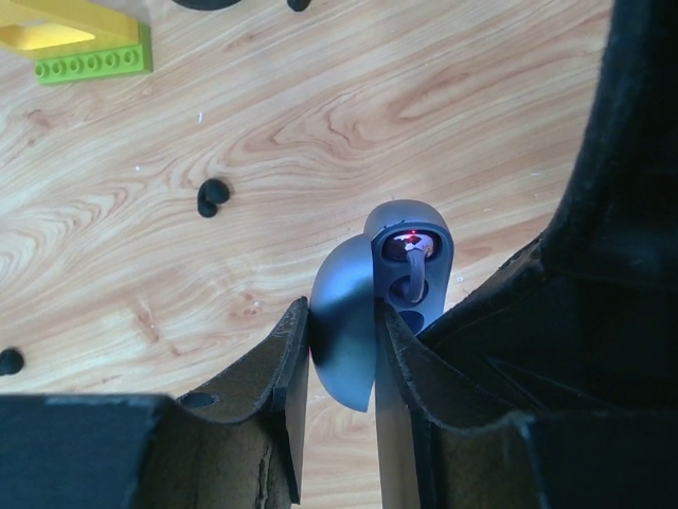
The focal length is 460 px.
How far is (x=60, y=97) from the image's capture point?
35.4cm

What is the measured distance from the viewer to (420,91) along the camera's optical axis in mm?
275

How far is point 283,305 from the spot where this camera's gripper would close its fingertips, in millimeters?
174

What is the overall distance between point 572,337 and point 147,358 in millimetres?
345

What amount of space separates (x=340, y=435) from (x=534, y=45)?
0.893 feet

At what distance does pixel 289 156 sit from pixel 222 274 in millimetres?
97

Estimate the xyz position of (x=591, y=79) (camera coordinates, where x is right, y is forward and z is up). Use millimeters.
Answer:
(139, 247, 96)

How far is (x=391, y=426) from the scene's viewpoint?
0.101 meters

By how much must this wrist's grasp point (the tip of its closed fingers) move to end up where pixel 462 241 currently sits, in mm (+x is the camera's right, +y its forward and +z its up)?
(73, 128, 27)

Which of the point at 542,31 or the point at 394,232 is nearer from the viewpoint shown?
the point at 394,232

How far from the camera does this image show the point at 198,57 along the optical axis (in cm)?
31.6

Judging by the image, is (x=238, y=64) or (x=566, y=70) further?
(x=238, y=64)

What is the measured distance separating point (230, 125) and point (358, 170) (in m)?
0.096

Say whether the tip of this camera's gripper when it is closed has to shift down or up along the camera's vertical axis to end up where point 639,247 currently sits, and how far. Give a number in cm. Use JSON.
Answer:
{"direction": "up", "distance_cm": 2.0}

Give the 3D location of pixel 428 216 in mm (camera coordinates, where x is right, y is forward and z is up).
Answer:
(27, 138, 11)

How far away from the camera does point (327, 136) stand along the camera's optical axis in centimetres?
29.5

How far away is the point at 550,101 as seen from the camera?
25.4 cm

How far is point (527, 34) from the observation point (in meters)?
0.254

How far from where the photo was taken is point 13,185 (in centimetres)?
37.8

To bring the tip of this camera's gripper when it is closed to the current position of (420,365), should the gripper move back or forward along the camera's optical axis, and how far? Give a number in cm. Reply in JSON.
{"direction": "back", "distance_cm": 5.6}

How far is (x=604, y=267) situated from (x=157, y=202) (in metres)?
0.326

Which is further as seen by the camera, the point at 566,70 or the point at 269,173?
the point at 269,173

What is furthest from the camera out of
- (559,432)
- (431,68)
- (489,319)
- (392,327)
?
(431,68)

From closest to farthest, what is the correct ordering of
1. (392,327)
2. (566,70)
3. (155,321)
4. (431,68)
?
(392,327) < (566,70) < (431,68) < (155,321)

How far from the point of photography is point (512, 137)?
0.262 metres

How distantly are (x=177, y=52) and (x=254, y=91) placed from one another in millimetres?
66

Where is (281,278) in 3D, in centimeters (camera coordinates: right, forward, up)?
(-3.9, 31.6, -1.6)
